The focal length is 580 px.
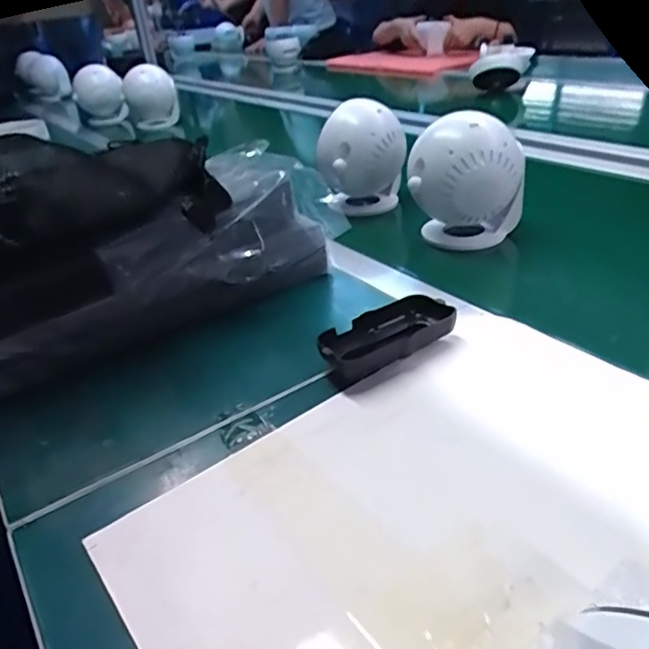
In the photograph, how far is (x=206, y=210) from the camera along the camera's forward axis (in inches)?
19.29

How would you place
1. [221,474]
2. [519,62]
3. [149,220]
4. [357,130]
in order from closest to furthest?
[221,474] → [149,220] → [357,130] → [519,62]

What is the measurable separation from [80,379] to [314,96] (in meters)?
1.784

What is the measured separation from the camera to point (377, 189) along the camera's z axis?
741 mm

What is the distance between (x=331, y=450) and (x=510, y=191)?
35.9 centimetres

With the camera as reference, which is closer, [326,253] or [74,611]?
[74,611]

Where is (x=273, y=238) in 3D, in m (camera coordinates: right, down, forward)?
(-0.047, -0.080, 0.540)

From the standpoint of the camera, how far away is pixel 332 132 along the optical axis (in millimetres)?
679

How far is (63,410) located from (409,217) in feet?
1.662

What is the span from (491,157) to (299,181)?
187mm

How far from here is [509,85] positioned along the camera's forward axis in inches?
49.66

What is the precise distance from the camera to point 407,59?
1.814m

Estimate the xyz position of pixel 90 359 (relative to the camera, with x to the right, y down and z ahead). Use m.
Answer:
(-0.196, 0.030, 0.488)

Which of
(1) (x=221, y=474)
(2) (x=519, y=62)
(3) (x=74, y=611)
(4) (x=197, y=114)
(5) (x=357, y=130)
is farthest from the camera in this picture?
(4) (x=197, y=114)

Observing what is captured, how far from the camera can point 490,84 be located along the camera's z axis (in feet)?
4.106

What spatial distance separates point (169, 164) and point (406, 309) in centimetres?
22.9

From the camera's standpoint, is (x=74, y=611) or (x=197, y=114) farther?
(x=197, y=114)

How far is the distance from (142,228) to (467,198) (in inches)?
11.78

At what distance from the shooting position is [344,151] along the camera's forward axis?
0.688m

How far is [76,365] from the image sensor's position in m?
0.482

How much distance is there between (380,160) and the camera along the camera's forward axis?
2.288ft

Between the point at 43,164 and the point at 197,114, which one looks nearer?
the point at 43,164

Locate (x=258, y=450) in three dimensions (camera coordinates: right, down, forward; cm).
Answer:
(-4.3, 8.2, 37.9)
